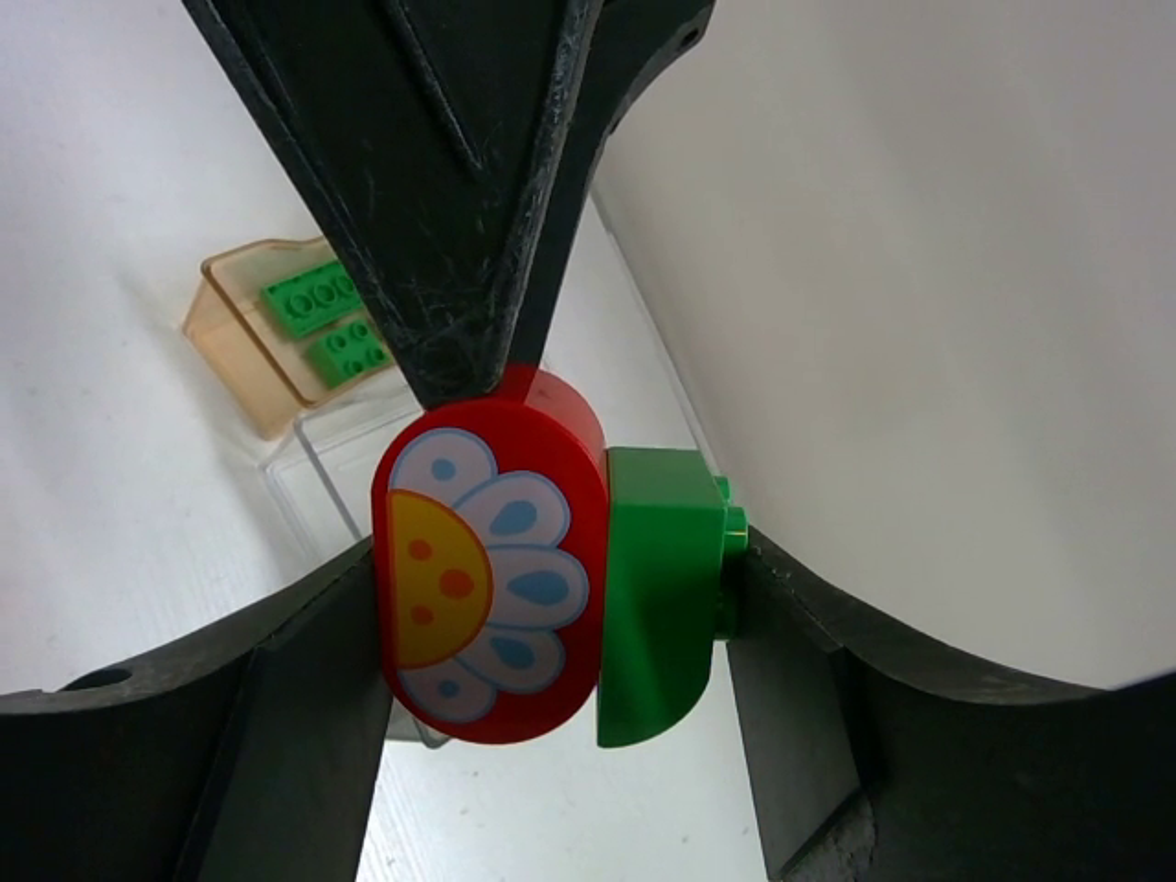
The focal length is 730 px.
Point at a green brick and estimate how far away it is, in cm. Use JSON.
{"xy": [307, 302], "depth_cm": 40.4}
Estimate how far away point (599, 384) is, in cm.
54.8
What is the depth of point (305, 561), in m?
0.369
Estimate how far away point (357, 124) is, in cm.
10.4
